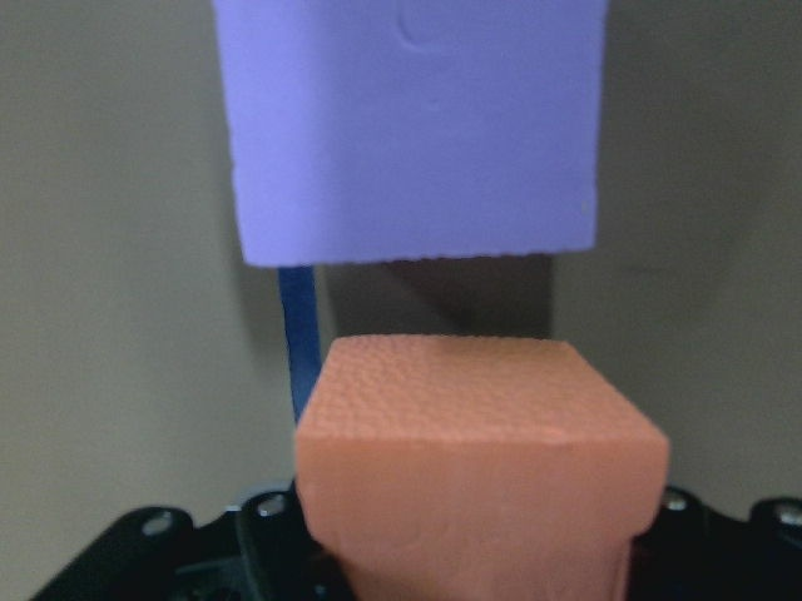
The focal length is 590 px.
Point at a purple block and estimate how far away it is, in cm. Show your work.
Position in the image: (414, 128)
Opposite edges: (231, 133), (597, 133)
Apparent size = 597 - 231 = 366 px
Real size ≈ 5.8 cm
Distance = focal length * real size / apparent size = 590 * 5.8 / 366 = 9.3 cm
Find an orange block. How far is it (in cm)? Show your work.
Position in the image: (474, 468)
Opposite edges: (297, 468), (666, 468)
Apparent size = 666 - 297 = 369 px
Real size ≈ 5.9 cm
Distance = focal length * real size / apparent size = 590 * 5.9 / 369 = 9.4 cm
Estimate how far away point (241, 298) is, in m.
0.169
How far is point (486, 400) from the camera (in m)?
0.108
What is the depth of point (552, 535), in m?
0.097
